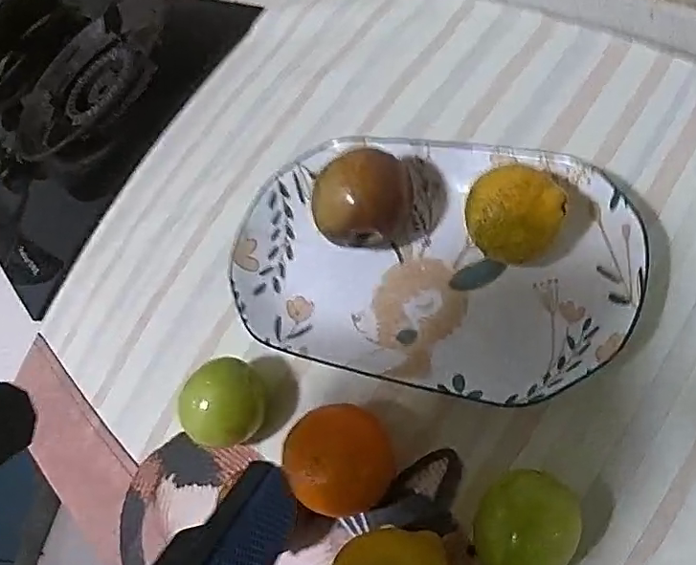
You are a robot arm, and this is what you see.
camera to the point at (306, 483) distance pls Approx. 12.0 inches.
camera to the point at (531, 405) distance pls Approx. 12.3 inches.
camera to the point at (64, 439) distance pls Approx. 18.7 inches.
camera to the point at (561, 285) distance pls Approx. 12.8 inches.
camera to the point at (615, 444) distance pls Approx. 11.2 inches.
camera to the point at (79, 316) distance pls Approx. 20.6 inches.
